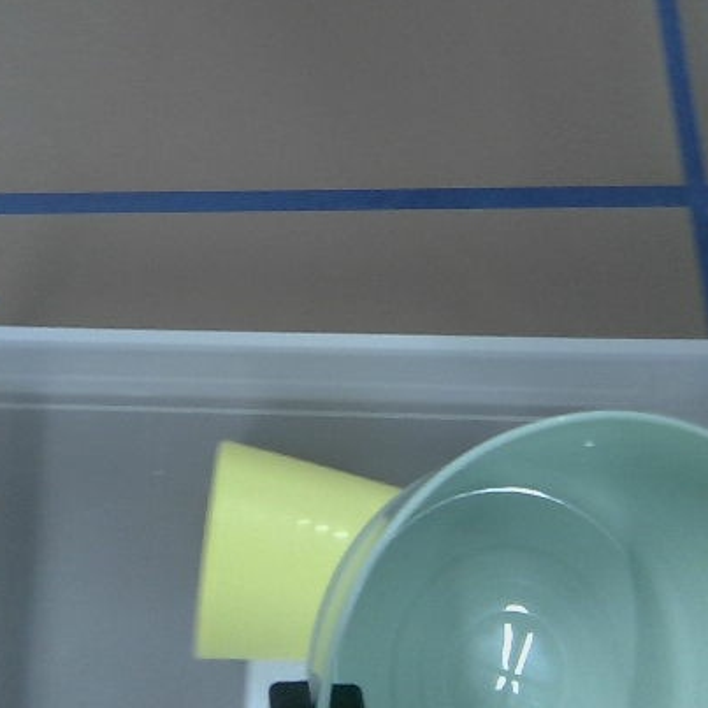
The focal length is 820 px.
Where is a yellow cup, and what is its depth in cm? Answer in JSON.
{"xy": [262, 568], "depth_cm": 26.8}
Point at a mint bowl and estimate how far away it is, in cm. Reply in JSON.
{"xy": [573, 568], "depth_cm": 21.3}
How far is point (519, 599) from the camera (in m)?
0.22
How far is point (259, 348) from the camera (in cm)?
25.8
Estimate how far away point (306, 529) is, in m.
0.27
